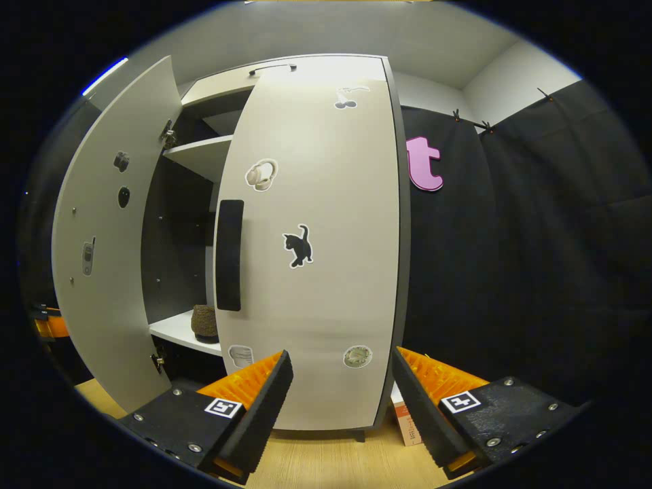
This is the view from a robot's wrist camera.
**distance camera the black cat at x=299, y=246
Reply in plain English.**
Roughly 278 millimeters from the viewpoint.

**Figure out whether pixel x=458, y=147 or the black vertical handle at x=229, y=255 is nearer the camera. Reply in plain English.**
Should be the black vertical handle at x=229, y=255.

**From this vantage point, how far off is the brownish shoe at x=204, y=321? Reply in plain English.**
Around 370 millimeters.

